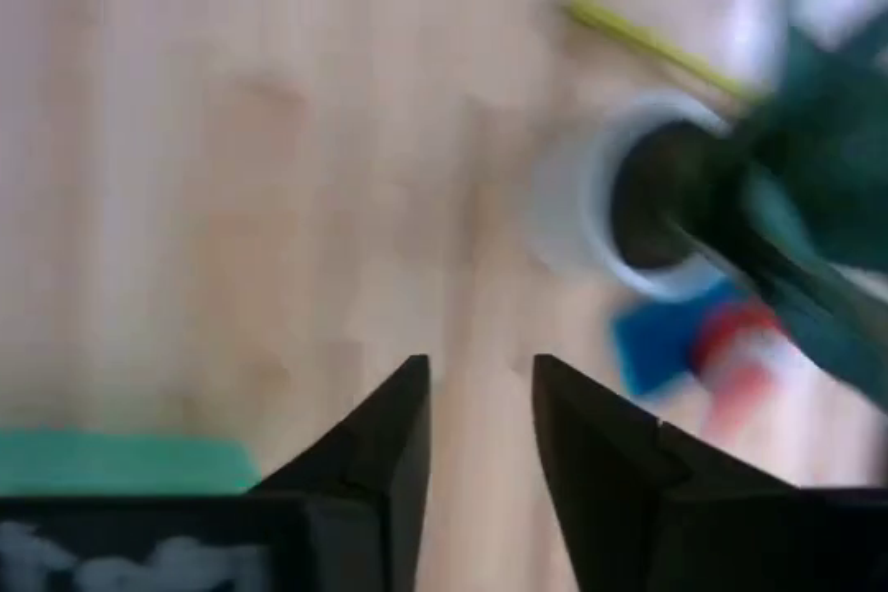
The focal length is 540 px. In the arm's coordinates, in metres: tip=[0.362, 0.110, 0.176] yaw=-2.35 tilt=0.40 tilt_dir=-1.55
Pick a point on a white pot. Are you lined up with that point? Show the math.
White pot: at (571, 240)
Spot straight below the gripper: (363, 300)
Error right in the picture ≈ 0.103 m
Error up in the picture ≈ 0.033 m
Picture right, in the arm's axes = (cos(yaw), sin(yaw)) = (cos(-2.35), sin(-2.35)) = (-0.703, -0.711)
Picture up, in the arm's axes = (-sin(yaw), cos(yaw)) = (0.711, -0.703)
Move = error right × picture right + error up × picture up = 0.103 × (-0.703, -0.711) + 0.033 × (0.711, -0.703) = (-0.049, -0.096) m
New position = tip + move = (0.362, 0.110) + (-0.049, -0.096) = (0.313, 0.014) m
Length of the move = √((-0.049)² + (-0.096)²) = 0.108 m
Lined up (within 0.02 m)? 0.108 ≥ 0.02, so no
